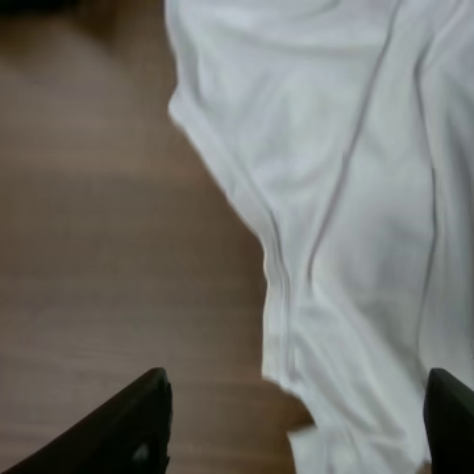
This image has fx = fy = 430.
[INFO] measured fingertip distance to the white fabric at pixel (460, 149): 9.1 inches
